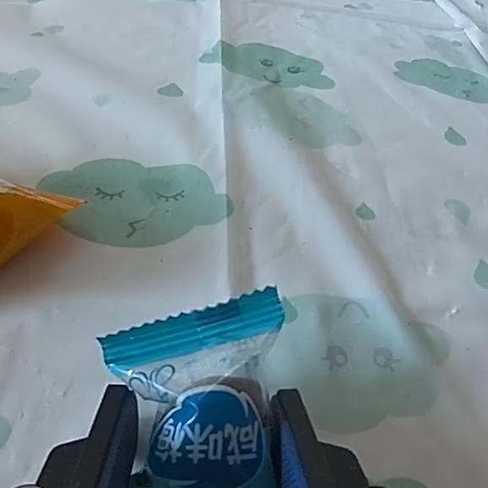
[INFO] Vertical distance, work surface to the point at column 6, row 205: 2.5 cm
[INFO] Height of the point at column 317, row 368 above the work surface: 0.0 cm
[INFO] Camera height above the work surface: 12.4 cm
